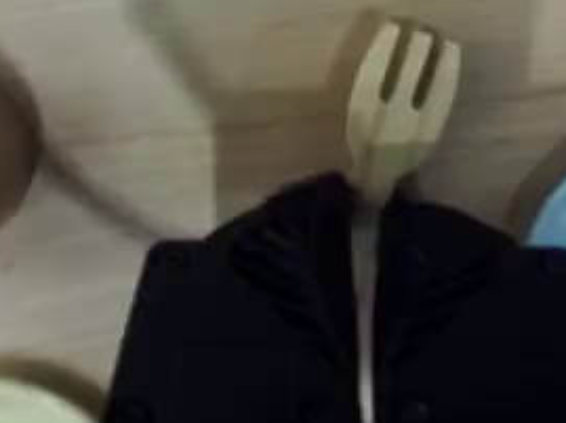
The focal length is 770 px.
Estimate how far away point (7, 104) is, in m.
0.20
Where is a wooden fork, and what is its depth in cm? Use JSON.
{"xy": [405, 87], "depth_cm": 20.5}
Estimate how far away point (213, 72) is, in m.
0.20
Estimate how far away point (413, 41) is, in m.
0.20
